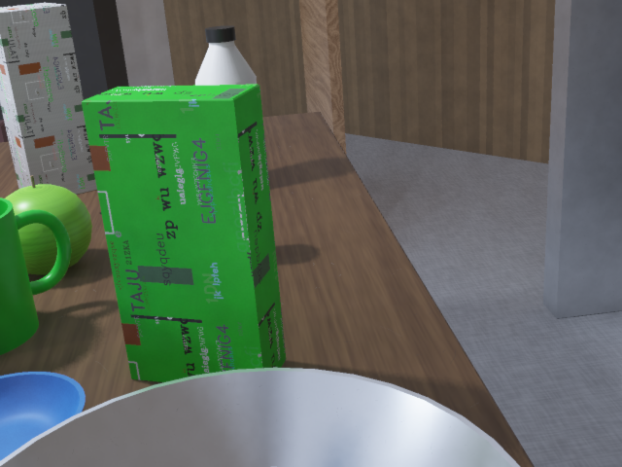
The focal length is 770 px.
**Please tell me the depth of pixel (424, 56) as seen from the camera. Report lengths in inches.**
121.3 in

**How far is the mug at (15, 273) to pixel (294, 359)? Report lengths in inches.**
8.0 in

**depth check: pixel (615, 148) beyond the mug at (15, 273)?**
yes

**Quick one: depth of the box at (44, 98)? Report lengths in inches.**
32.0 in

